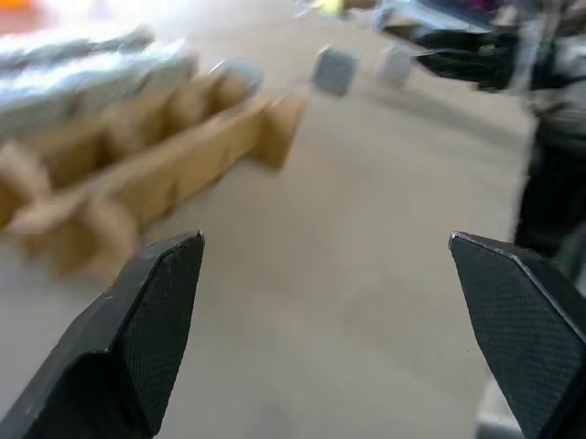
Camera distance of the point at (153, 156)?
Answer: 18.2 cm
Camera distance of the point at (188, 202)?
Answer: 22.0 cm
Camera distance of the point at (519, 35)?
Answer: 38.0 cm
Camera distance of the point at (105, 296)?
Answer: 6.6 cm
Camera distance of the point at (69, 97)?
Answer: 18.8 cm
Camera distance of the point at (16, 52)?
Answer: 19.5 cm
